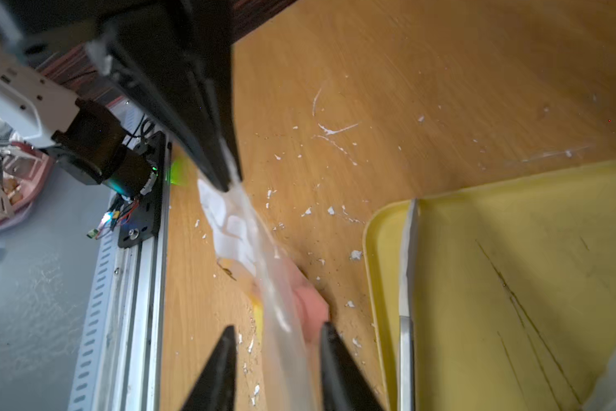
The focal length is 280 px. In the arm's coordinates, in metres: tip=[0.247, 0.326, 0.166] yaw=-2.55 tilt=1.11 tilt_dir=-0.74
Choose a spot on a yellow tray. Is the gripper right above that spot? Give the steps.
Yellow tray: pixel (539, 262)
Going straight down, the gripper lands at: (359, 363)
Error right in the picture ≈ 0.132 m
Error up in the picture ≈ 0.053 m
Picture right, in the arm's axes = (cos(yaw), sin(yaw)) = (cos(-2.55), sin(-2.55)) = (-0.830, -0.558)
Picture up, in the arm's axes = (-sin(yaw), cos(yaw)) = (0.558, -0.830)
Move = error right * picture right + error up * picture up = 0.132 * (-0.830, -0.558) + 0.053 * (0.558, -0.830) = (-0.080, -0.118) m
New position = tip + move = (0.247, 0.326) + (-0.080, -0.118) = (0.167, 0.208) m
Length of the move = sqrt((-0.080)^2 + (-0.118)^2) = 0.143 m
Lined up (within 0.02 m)? 0.143 >= 0.02, so no
